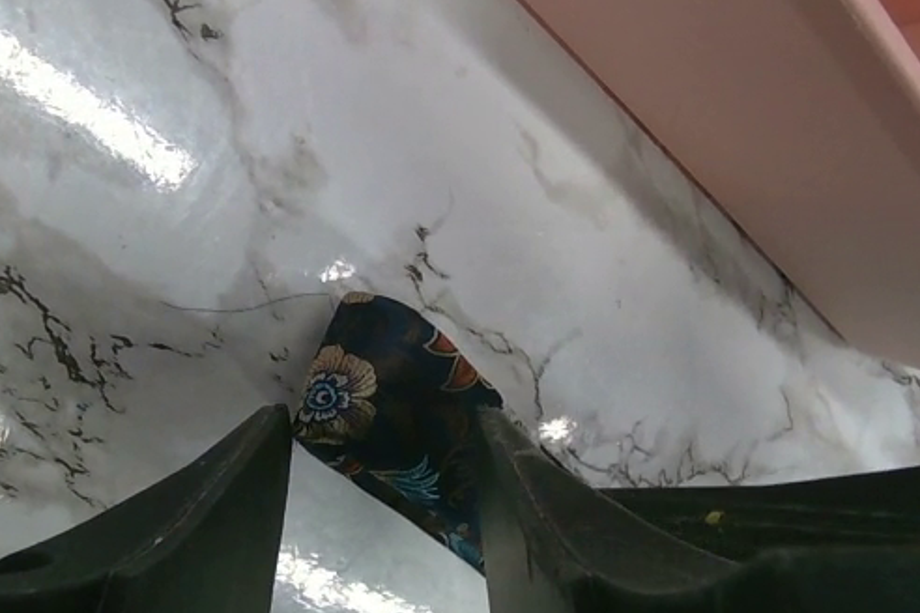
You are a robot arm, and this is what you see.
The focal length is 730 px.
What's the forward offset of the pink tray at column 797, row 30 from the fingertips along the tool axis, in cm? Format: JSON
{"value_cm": 4.8}
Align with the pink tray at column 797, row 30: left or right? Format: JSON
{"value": "right"}
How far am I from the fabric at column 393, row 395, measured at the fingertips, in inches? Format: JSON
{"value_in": 0.3}
